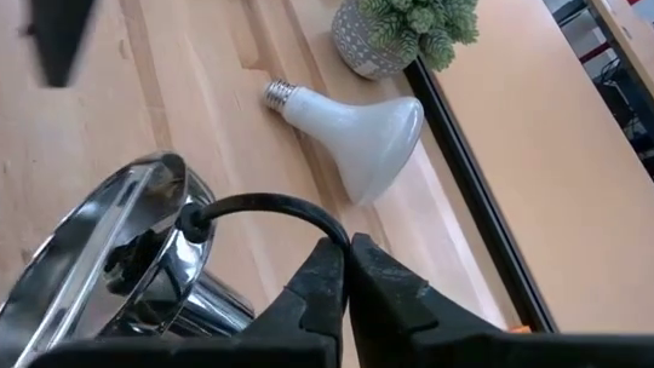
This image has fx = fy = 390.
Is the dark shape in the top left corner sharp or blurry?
Blurry
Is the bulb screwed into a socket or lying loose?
Lying loose on the table
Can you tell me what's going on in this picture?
A black gripper is near a shiny metal lamp-like object with a black cord, on a wooden tabletop where a white light bulb lies near a small potted succulent.
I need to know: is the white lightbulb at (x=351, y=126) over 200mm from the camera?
yep
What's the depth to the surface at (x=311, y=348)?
approx. 36mm
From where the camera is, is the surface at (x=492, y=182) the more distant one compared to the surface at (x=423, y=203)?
yep
